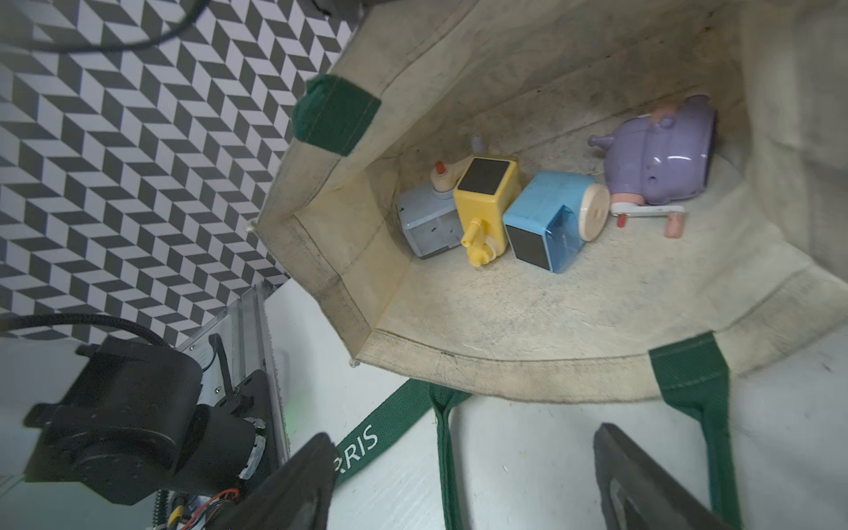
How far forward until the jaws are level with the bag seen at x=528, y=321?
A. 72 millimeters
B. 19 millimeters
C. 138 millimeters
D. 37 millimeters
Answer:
C
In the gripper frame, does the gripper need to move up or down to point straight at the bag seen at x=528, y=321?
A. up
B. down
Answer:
B
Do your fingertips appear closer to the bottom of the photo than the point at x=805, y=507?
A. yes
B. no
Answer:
B
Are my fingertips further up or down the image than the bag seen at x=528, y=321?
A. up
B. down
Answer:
B
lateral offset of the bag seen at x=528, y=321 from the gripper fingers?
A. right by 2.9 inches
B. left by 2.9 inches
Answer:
A
